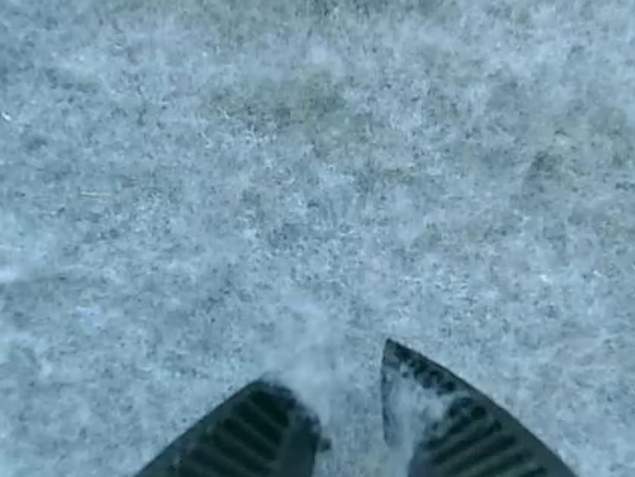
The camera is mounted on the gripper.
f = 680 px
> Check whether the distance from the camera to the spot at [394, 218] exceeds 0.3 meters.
no
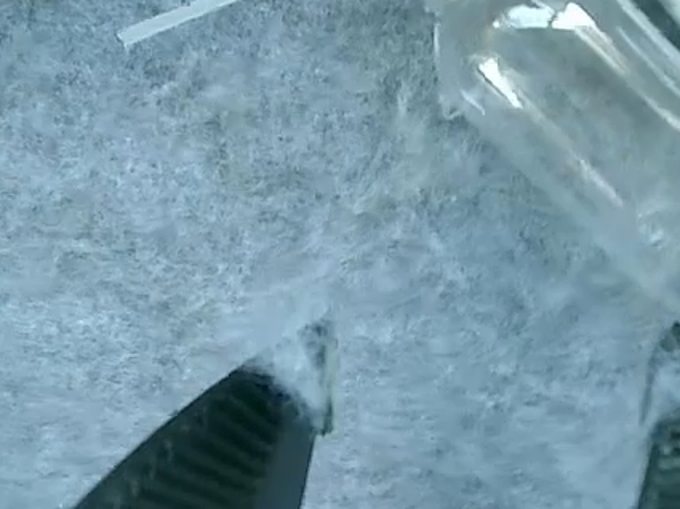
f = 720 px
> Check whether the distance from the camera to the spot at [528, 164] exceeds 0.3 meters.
no
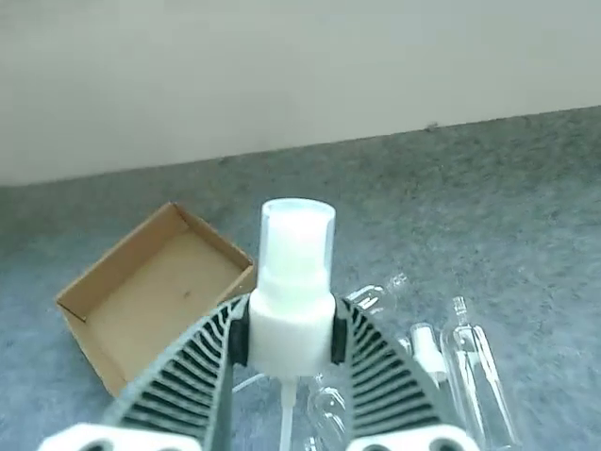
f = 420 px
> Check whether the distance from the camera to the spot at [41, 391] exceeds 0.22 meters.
yes
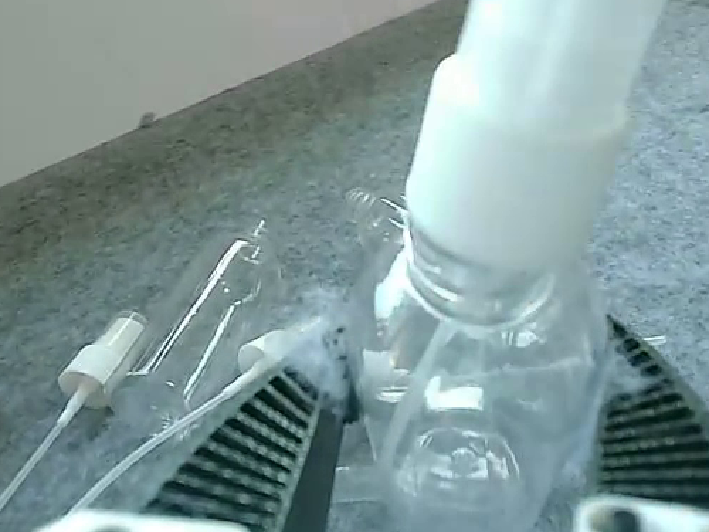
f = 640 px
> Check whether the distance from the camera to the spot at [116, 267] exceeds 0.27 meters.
yes
